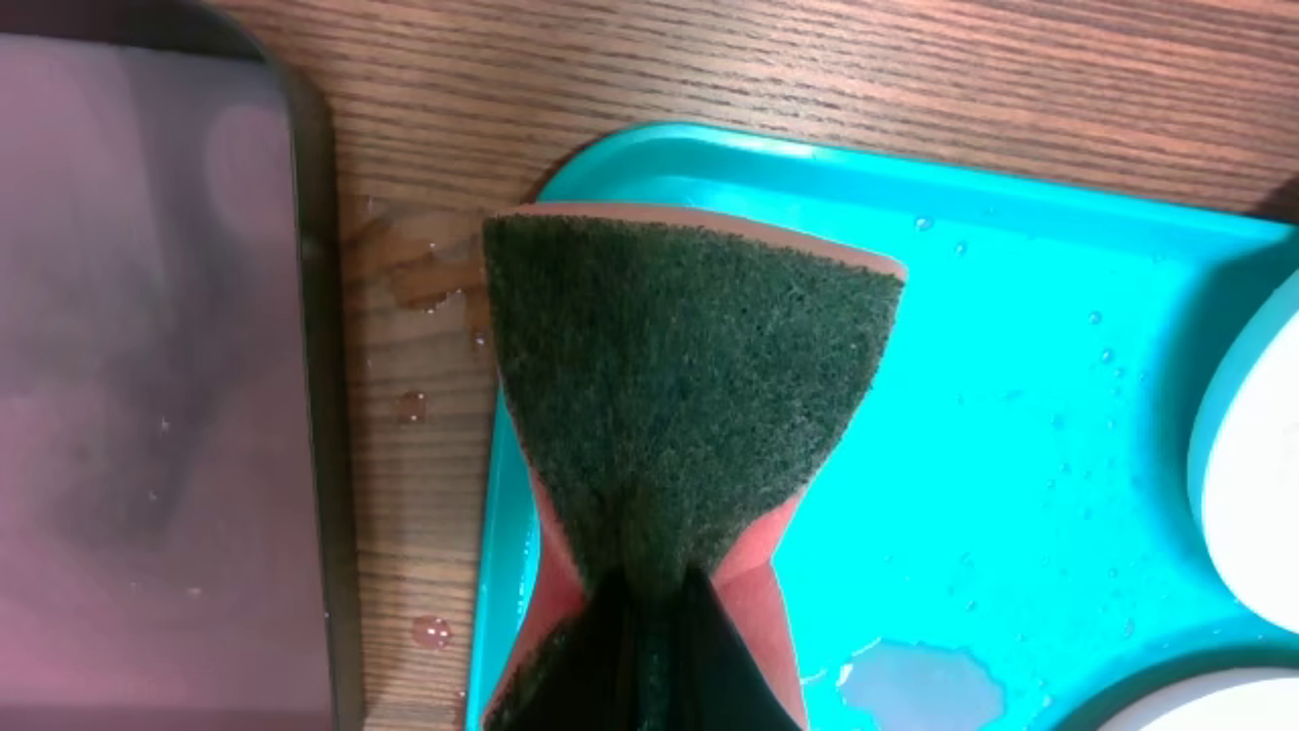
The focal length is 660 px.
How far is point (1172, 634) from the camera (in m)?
0.267
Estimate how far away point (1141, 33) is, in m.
0.200
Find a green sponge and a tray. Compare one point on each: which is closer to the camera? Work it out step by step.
Green sponge: pixel (693, 336), depth: about 8.5 cm
Tray: pixel (1007, 597), depth: about 25.7 cm
Depths: 8.5 < 25.7
Answer: green sponge
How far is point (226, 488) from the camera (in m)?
0.224
